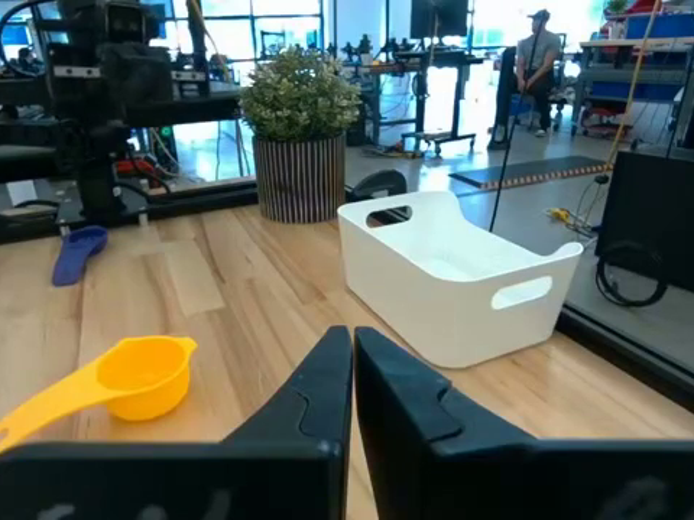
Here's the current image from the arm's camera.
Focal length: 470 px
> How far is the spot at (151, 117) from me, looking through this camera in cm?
52.5 cm.
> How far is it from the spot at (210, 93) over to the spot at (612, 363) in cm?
52.7 cm.
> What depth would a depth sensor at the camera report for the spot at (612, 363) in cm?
37.9 cm.
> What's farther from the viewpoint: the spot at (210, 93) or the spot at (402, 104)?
The spot at (402, 104).
